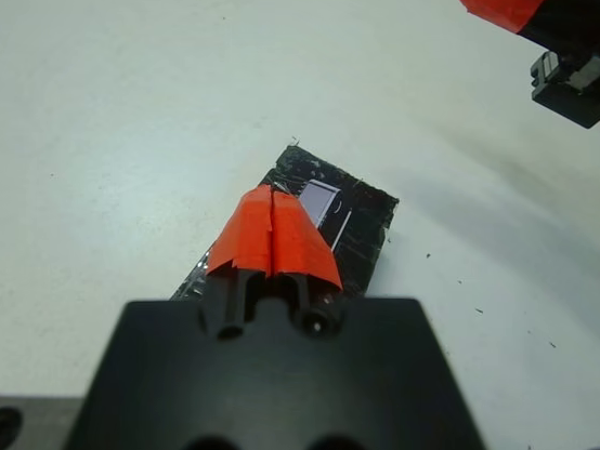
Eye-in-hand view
Depth comparison of pixel <408, 24> and pixel <477, 97>: the farther is pixel <408, 24>.
In camera coordinates, pixel <558, 143> has a depth of 29.7 centimeters.
Pixel <570, 247> appears at a camera distance of 22.4 centimeters.
A string stretched from pixel <376, 9> to pixel <477, 97> would measure 14.9 centimeters.
